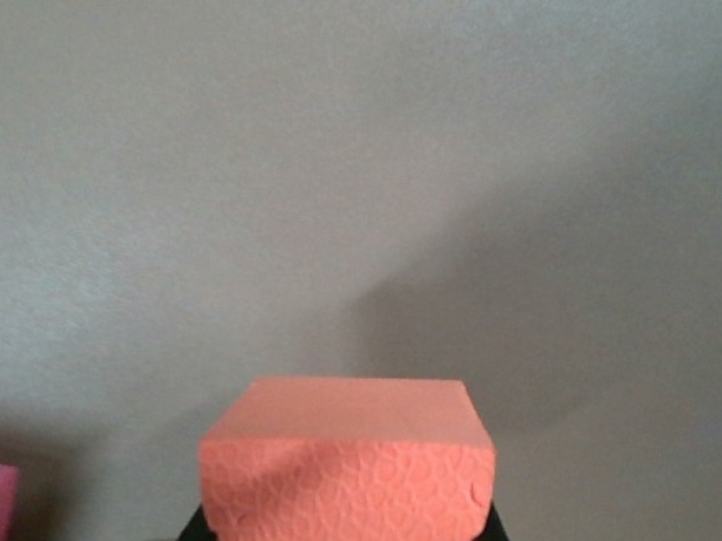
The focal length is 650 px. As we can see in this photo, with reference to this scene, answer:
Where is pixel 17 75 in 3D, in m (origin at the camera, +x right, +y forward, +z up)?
(-0.116, 0.223, 0.066)

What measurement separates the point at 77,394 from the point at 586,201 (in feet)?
0.656

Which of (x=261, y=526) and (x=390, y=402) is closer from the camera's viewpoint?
(x=261, y=526)

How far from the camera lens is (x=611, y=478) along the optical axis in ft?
0.817

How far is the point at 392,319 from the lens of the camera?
0.238 metres

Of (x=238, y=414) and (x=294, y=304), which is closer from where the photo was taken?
(x=238, y=414)

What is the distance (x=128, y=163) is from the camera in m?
0.228

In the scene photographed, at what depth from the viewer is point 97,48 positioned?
0.728ft

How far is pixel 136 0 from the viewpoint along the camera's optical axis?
0.722 ft

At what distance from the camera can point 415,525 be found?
12.6 cm

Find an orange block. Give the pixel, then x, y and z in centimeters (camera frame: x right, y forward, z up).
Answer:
(346,521), at (-0.3, 12.6, -5.0)

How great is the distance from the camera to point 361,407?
150mm

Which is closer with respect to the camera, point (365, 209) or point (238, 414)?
point (238, 414)

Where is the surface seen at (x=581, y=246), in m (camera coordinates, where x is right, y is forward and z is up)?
(0.082, 0.235, 0.009)

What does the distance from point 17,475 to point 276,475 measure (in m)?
0.166

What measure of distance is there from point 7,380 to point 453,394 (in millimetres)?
169

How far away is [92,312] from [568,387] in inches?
7.05

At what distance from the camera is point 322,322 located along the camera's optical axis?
9.34 inches
